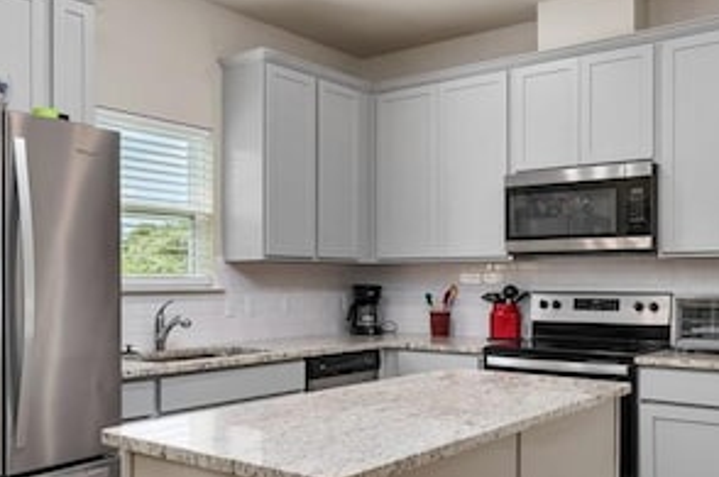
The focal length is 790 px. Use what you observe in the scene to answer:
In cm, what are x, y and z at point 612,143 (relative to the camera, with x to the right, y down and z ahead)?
(130, -48, 412)

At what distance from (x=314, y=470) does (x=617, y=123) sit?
10.5ft

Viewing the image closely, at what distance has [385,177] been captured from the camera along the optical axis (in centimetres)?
500

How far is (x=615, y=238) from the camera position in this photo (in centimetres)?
406

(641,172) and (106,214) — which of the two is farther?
(641,172)

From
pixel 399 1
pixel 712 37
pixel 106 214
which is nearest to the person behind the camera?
pixel 106 214

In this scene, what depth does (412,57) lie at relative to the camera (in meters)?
5.43

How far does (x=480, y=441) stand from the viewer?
1706mm

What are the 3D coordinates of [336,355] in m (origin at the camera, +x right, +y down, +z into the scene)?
(-0.12, 0.62, 4.15)

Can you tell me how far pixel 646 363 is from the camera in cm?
362

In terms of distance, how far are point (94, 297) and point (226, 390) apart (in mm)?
917

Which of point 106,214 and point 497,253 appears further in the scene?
point 497,253

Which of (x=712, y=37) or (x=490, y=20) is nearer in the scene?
(x=712, y=37)

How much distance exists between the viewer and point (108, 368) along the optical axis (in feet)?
9.12

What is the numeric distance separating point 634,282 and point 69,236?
9.82 ft

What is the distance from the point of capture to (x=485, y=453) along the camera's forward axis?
1.88 metres

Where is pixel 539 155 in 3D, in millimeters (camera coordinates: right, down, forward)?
(980, -449, 4382)

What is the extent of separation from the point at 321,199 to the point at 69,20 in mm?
1852

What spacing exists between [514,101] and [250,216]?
1600mm

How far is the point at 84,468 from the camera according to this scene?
8.84 feet

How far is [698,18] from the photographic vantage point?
417 cm

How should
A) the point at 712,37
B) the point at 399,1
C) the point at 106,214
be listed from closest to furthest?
the point at 106,214 → the point at 712,37 → the point at 399,1

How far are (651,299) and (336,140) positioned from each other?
6.55 ft
